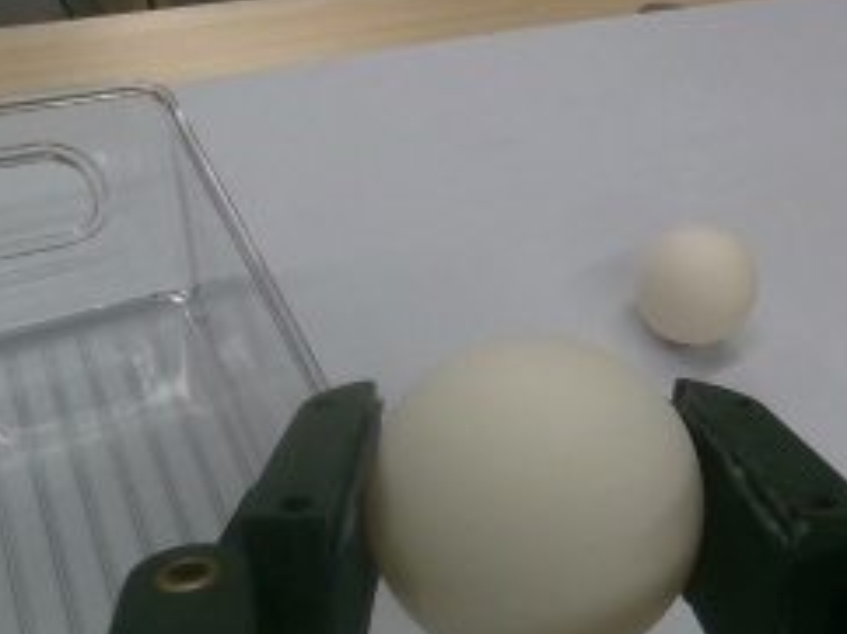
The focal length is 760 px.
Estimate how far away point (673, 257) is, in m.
0.245
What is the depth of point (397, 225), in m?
0.284
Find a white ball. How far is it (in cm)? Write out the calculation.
Position in the image: (694, 281)
Endpoints: (638, 287), (754, 287)
Span in the image = 754 - 638 = 116 px
Physical span ~ 3.7 cm
Distance from the camera = focal length * physical span / span in the image = 760 * 3.7 / 116 = 24.2 cm
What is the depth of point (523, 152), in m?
0.322
